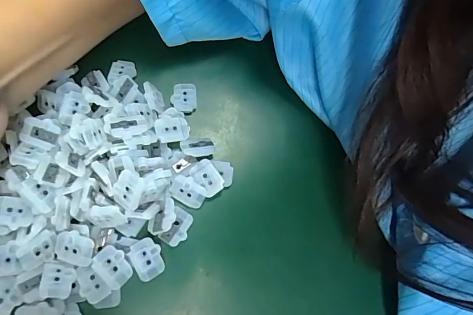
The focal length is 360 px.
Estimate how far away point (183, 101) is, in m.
0.246
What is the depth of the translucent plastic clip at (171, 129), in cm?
23.1
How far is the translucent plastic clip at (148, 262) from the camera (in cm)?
20.6
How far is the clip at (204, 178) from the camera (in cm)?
22.4
